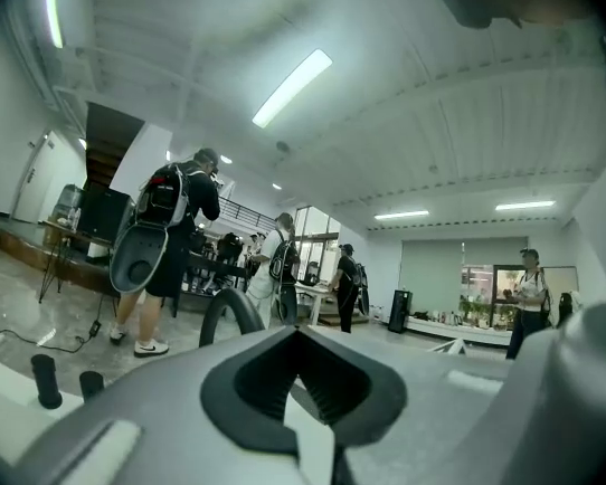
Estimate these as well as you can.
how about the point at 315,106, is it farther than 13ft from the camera No
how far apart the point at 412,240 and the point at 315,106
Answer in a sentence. I get 14.6ft.
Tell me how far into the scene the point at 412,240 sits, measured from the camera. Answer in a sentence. It's 15.0ft away.
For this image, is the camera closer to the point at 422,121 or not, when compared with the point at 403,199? Yes
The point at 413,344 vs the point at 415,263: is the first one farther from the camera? No
